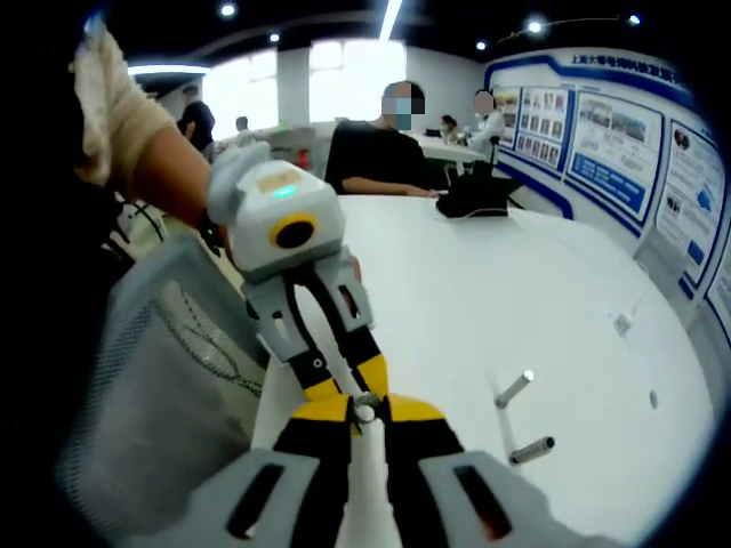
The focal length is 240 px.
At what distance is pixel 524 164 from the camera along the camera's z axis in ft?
8.517

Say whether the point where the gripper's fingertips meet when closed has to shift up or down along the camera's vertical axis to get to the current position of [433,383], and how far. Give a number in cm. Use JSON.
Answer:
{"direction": "down", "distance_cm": 4.3}

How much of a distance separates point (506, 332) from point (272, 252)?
0.963 ft

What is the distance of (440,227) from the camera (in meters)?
0.503

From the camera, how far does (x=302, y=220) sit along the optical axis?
12.2 cm

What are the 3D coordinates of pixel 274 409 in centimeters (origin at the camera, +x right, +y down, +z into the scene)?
(-9.3, 12.4, 19.9)

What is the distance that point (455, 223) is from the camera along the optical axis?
0.528m

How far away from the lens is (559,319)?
0.965ft

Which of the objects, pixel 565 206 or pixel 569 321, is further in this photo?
pixel 565 206

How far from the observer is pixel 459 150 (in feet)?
5.999

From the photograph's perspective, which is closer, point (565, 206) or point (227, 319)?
point (227, 319)

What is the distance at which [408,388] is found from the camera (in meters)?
0.224

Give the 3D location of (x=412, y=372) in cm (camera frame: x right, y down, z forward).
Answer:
(4.6, 9.5, 24.0)

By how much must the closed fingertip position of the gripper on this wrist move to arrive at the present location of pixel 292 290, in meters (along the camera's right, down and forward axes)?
(-0.061, -0.056, 0.049)

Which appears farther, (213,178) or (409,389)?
(409,389)

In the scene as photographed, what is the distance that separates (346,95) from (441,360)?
4668 mm

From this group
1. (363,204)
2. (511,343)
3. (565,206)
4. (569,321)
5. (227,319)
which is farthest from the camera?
(565,206)

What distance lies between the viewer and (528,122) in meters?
2.230

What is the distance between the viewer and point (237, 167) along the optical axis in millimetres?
114

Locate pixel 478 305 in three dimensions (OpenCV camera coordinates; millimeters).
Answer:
(156, 32, 320)

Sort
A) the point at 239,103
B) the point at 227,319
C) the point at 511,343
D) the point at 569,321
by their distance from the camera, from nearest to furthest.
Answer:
the point at 227,319 → the point at 511,343 → the point at 569,321 → the point at 239,103

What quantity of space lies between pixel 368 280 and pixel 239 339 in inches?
7.87

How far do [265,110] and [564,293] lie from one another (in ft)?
16.259

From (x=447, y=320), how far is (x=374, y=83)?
464.1cm

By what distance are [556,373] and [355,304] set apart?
275mm

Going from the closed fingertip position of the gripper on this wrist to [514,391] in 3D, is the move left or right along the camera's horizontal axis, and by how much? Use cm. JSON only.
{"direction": "right", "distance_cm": 13.3}

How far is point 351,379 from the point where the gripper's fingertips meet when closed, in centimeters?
11.5
